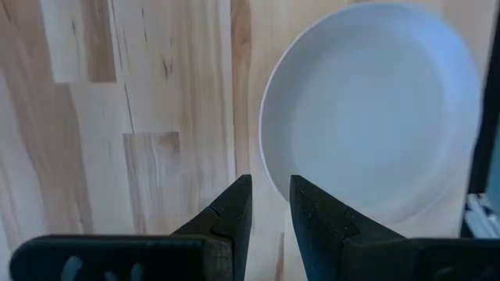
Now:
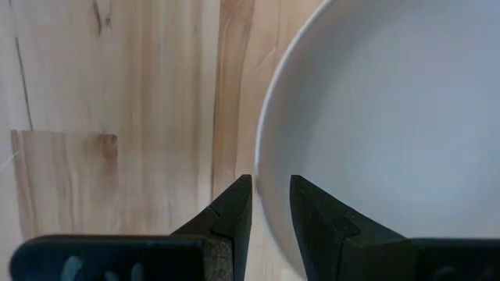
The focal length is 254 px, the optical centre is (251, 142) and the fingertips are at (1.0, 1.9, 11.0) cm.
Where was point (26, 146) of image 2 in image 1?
[131, 143]
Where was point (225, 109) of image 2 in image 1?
[239, 113]
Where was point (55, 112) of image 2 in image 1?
[145, 121]
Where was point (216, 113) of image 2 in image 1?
[234, 115]
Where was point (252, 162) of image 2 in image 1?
[258, 147]
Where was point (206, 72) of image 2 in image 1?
[226, 89]
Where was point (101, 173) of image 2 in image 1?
[171, 156]
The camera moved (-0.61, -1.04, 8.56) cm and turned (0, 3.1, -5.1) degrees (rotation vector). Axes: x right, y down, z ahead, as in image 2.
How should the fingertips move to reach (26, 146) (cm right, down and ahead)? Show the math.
In image 1: (131, 143)
Lens distortion: small
Corrected for the turn = (131, 143) rotated by (0, -3.1, 5.1) degrees = (114, 131)
Shift in x = 114 - 26 = 88 px
Pixels from centre = 114 - 251 = -137 px
Depth = (focal length * move right - pixels from centre * move ahead) / shift = (254 * (-0.61) - (-137) * 8.56) / 88 = (-154.94 - (-1172.72)) / 88 = 1017.78 / 88 = 11.6 cm
Right of the camera = (x - centre x) * depth / focal length = (26 - 251) * 11.6 / 254 = -10.3 cm
Down from the camera = (y - centre y) * depth / focal length = (146 - 142) * 11.6 / 254 = 0.2 cm
Offset = (right, down, depth) - fingertips = (-10.3, 0.2, 11.6) - (1.0, 1.9, 11.0) = (-11.3, -1.7, 0.6) cm
If I closed now, would that point be between the fingertips? no
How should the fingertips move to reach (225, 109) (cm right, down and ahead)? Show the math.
In image 1: (239, 113)
Lens distortion: small
Corrected for the turn = (239, 113) rotated by (0, -3.1, 5.1) degrees = (228, 111)
Shift in x = 228 - 225 = 3 px, too small to triangulate
Depth: about 12.7 cm
Right of the camera = (x - centre x) * depth / focal length = (225 - 251) * 12.7 / 254 = -1.3 cm
Down from the camera = (y - centre y) * depth / focal length = (109 - 142) * 12.7 / 254 = -1.6 cm
Offset = (right, down, depth) - fingertips = (-1.3, -1.6, 12.7) - (1.0, 1.9, 11.0) = (-2.3, -3.5, 1.7) cm
If I closed now, would that point be between the fingertips? no
